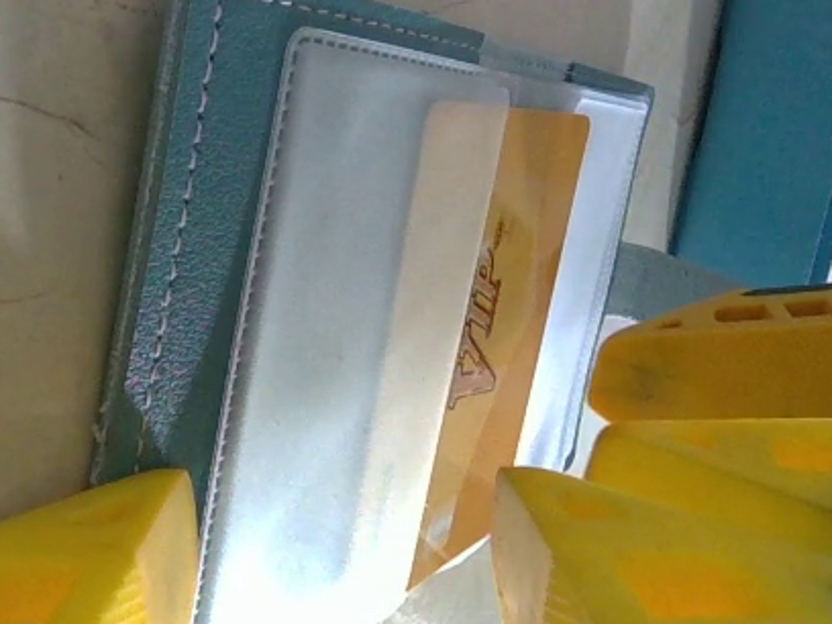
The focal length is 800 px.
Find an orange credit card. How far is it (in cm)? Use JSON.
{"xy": [543, 143], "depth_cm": 13.7}
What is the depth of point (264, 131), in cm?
8.4
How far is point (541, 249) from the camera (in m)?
0.148
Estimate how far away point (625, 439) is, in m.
0.114
